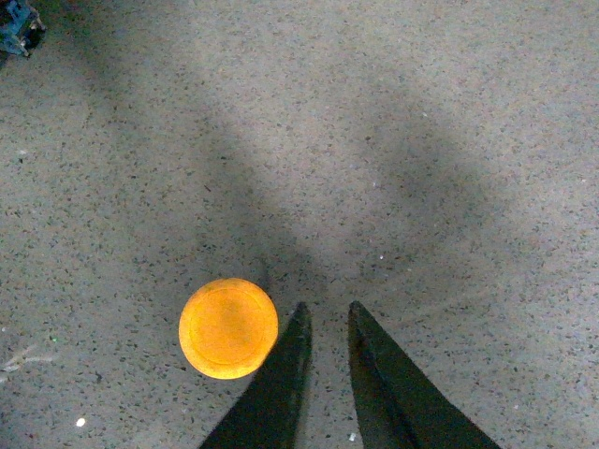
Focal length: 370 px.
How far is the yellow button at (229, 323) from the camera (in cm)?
13.9
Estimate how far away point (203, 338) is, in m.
0.14
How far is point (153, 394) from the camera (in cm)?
18.6
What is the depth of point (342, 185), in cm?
23.1
